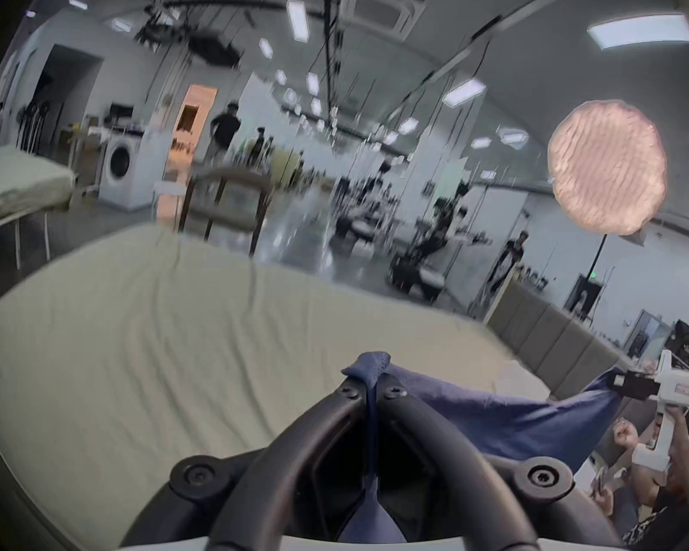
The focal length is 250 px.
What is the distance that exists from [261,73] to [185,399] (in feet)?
29.459

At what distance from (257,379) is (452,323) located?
1.060m

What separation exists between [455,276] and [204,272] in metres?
3.551

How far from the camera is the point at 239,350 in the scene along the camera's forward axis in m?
0.559

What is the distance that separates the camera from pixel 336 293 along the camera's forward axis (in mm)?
1069

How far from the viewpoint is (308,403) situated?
0.496 metres

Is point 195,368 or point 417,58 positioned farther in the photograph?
point 417,58

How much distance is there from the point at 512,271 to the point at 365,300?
36.75 inches

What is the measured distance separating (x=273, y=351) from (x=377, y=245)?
399.7cm

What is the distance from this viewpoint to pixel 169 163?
5.193 metres

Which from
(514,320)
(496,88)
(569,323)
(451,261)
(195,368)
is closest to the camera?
(195,368)

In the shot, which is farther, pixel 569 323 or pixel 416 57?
pixel 416 57

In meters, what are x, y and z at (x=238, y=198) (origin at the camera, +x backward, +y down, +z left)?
(-4.418, -1.479, 2.118)

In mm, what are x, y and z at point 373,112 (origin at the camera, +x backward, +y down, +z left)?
(-6845, -5333, -805)

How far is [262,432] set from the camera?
387 mm

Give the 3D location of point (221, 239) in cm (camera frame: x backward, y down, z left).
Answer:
(-238.6, -36.9, 130.3)

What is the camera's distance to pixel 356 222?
4.295 m

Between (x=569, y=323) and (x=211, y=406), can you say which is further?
(x=569, y=323)

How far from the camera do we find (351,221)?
4228 millimetres

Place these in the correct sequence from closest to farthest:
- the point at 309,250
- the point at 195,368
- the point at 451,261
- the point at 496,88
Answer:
the point at 195,368, the point at 309,250, the point at 451,261, the point at 496,88

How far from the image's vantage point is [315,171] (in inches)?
288.97

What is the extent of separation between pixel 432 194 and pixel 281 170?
4713 millimetres

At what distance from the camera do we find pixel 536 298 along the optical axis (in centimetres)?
102.2
